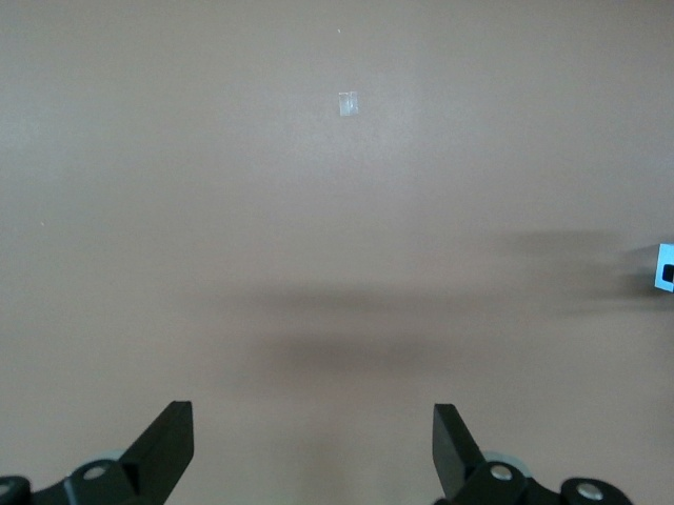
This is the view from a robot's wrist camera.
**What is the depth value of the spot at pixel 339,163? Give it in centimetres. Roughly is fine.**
56 centimetres

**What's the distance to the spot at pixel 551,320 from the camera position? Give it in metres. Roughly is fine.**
0.58 metres

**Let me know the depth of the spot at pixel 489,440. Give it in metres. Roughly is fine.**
0.62 metres

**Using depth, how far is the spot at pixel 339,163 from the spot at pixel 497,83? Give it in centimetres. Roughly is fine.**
23 centimetres

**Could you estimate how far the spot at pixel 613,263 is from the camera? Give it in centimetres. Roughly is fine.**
56 centimetres

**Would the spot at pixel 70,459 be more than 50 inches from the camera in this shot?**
no

